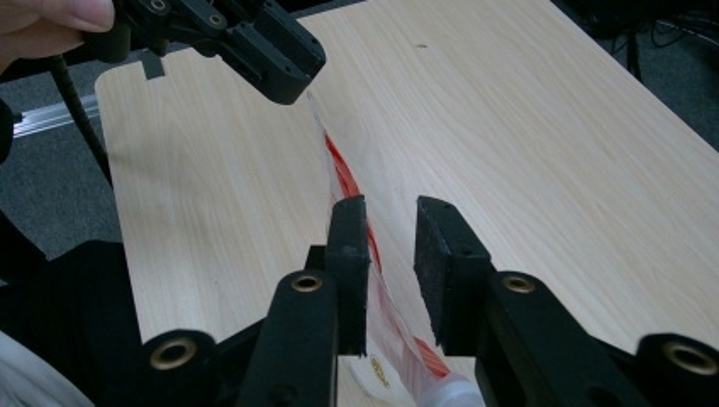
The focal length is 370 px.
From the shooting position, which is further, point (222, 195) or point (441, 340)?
point (222, 195)

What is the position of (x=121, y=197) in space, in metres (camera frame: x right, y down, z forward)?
(-0.229, -0.005, 0.352)

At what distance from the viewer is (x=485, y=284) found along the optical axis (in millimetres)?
76

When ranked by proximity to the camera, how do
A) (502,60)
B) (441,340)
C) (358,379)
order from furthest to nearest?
(502,60), (358,379), (441,340)

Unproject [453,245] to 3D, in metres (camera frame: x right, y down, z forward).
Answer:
(0.021, 0.009, 0.080)

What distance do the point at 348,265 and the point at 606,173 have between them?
15.98 inches

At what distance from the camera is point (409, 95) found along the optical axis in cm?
42.4

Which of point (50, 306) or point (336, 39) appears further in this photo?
point (336, 39)

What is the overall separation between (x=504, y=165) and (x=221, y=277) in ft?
0.975

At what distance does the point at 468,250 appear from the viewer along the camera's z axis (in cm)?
7.9

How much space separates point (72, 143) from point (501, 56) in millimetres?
1216

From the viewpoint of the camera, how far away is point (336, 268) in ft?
0.245

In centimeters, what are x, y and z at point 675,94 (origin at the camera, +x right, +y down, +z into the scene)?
(111.8, -38.5, 129.2)

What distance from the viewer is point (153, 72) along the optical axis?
42.8 centimetres

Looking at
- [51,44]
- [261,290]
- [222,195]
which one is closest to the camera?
[51,44]

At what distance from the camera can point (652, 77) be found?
4.353 feet

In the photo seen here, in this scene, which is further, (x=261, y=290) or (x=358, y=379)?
(x=261, y=290)

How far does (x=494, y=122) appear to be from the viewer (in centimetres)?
41.0

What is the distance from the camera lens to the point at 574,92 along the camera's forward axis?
43.6 centimetres

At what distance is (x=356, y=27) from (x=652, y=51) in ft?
4.859

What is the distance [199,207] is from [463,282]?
323 millimetres

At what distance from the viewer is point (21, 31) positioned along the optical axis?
19.2cm

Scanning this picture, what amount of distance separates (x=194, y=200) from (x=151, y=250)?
0.188 ft
